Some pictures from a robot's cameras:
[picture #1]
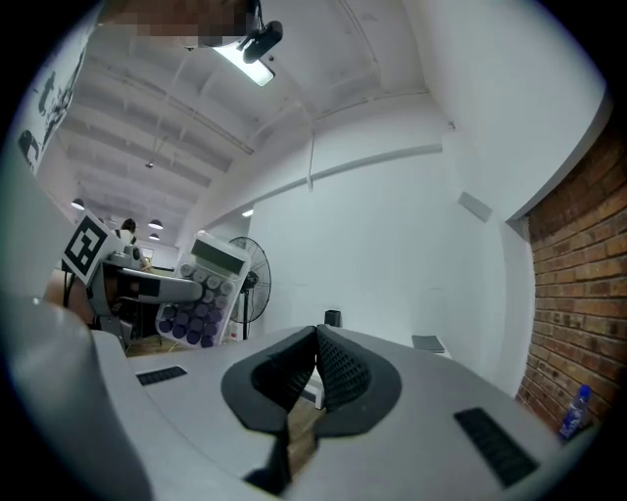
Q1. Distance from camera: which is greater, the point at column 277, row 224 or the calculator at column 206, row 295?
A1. point at column 277, row 224

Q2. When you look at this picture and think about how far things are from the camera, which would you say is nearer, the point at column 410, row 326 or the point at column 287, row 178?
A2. point at column 410, row 326

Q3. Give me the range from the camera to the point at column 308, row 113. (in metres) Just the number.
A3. 1.65

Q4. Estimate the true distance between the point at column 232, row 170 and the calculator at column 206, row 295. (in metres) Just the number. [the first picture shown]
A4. 3.94

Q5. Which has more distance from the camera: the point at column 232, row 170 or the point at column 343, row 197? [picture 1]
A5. point at column 232, row 170

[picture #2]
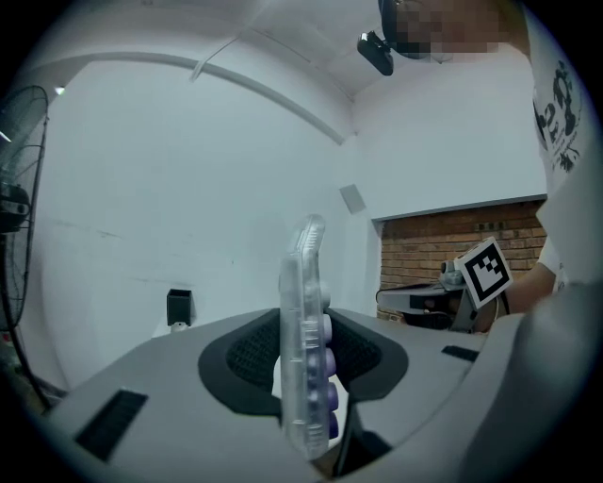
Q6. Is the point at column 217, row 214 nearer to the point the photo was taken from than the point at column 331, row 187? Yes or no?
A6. Yes.

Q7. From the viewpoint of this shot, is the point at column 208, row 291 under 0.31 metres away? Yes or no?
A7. No.

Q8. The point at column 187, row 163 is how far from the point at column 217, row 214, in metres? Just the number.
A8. 0.29

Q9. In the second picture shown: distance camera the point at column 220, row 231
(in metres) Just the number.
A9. 0.60

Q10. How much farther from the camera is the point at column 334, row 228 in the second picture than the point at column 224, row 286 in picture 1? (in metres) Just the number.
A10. 0.88

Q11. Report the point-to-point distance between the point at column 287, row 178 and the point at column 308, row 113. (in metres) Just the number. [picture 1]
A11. 1.06

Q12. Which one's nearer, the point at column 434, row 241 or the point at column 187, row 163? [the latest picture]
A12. point at column 187, row 163

